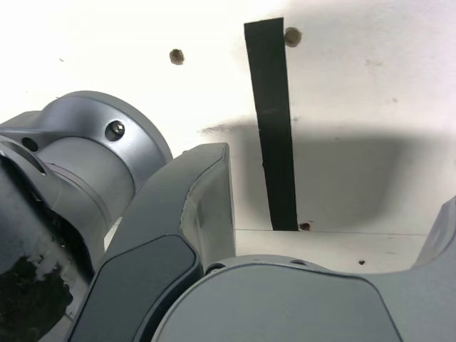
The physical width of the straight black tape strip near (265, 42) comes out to 2 cm.
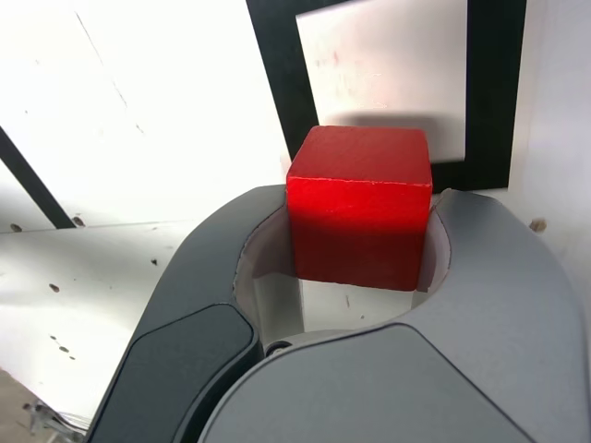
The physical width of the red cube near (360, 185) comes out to 4 cm.
